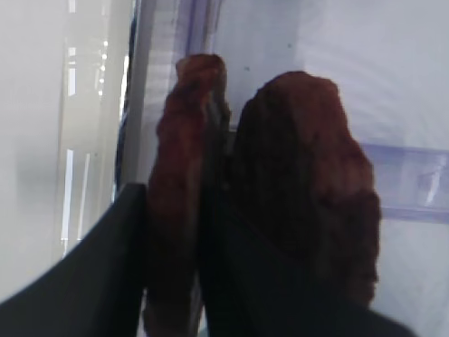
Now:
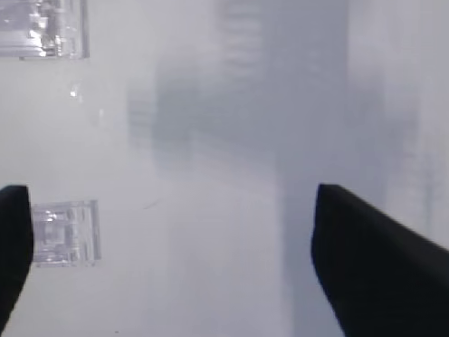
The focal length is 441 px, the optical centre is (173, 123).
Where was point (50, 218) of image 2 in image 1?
out of view
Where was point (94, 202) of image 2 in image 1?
out of view
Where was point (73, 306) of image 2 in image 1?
out of view
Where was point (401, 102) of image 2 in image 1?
out of view
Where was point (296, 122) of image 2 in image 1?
out of view
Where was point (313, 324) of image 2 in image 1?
out of view
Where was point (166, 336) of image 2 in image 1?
out of view
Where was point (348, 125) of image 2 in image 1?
out of view
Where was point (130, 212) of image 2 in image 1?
out of view
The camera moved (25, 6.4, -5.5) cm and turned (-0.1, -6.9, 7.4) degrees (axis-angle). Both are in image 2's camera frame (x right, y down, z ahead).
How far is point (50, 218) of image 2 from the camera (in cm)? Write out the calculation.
Same point in image 1: out of view, so can't triangulate
Estimated depth: about 26.8 cm
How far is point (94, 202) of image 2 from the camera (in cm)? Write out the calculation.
Same point in image 1: out of view, so can't triangulate
Estimated depth: about 26.7 cm
